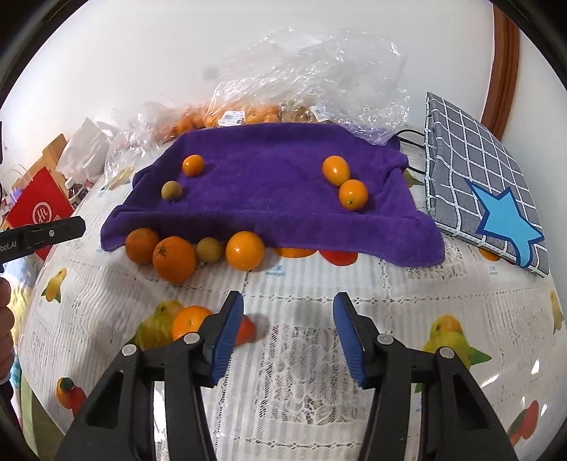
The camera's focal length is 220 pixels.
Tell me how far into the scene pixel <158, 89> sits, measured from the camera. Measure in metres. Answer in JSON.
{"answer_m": 0.404}
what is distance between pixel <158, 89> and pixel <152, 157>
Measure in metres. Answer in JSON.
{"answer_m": 0.257}
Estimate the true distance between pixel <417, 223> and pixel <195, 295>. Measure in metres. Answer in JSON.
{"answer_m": 0.205}
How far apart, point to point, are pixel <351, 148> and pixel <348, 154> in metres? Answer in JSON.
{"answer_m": 0.012}
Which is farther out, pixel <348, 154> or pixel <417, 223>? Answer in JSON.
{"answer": "pixel <348, 154>"}
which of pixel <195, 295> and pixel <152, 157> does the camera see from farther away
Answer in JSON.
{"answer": "pixel <152, 157>"}
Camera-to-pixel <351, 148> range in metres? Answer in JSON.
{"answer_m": 0.294}
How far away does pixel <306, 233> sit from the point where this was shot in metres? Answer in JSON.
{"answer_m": 0.191}
